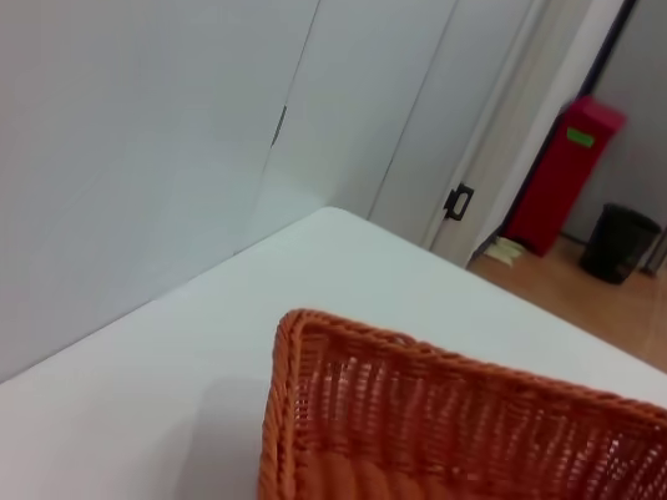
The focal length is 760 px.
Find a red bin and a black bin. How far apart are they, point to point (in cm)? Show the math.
Red bin: pixel (567, 171), depth ≈ 325.4 cm
Black bin: pixel (621, 241), depth ≈ 330.9 cm
Offset in the image plane ≈ 39.1 cm
Depth offset = 330.9 - 325.4 = 5.5 cm
Straight-line distance = √(offset in the image plane² + depth offset²) = √(39.1² + 5.5²) = 39.5 cm
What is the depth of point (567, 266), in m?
3.358
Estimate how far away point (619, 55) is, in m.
3.280
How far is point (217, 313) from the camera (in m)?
0.629
